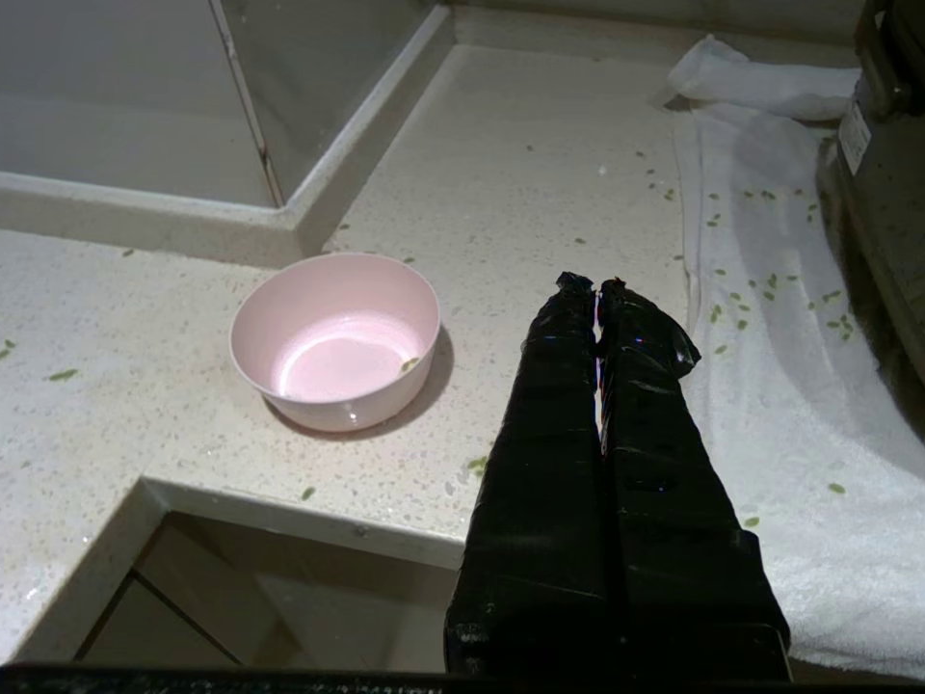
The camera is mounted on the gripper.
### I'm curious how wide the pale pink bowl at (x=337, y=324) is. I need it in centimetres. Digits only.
11.7

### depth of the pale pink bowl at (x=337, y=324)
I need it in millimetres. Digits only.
418

